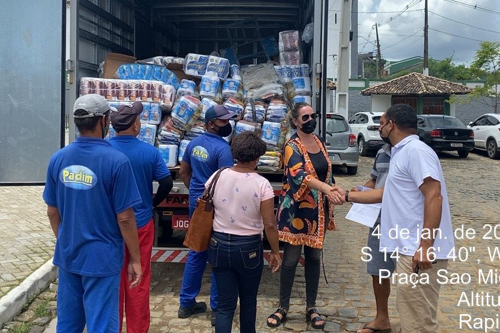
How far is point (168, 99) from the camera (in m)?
4.883
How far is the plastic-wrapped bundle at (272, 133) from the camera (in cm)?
491.4
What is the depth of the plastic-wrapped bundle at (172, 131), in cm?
482.0
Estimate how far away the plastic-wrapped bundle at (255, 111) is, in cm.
510.5
